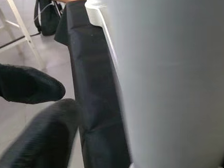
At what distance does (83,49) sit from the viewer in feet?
0.980

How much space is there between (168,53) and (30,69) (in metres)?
0.142

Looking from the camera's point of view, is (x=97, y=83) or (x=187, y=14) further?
(x=97, y=83)

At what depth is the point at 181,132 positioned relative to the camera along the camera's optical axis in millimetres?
54

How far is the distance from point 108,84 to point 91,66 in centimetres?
4.4

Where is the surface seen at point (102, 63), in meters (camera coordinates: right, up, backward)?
(-0.012, 0.026, -0.265)

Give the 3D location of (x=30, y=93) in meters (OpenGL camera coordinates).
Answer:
(-0.063, -0.007, -0.164)

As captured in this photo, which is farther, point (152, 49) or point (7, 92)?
point (7, 92)

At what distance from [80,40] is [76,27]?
0.044 meters

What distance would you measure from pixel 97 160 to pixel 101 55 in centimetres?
14.9

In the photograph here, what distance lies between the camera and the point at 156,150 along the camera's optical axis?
2.38 inches

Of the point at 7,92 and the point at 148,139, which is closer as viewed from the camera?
the point at 148,139

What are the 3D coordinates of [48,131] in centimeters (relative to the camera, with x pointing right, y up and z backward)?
(-2.0, -1.5, -6.6)

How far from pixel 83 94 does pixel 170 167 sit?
17.7 centimetres

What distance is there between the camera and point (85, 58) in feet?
0.923

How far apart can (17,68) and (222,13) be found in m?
0.158

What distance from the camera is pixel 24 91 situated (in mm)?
166

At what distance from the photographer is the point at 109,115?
0.661 feet

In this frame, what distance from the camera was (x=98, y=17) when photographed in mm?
335

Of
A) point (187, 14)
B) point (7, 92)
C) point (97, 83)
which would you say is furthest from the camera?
point (97, 83)

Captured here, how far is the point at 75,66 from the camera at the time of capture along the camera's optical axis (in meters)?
0.276

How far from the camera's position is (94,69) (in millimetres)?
258

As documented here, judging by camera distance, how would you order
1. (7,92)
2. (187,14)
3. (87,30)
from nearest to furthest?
(187,14) → (7,92) → (87,30)
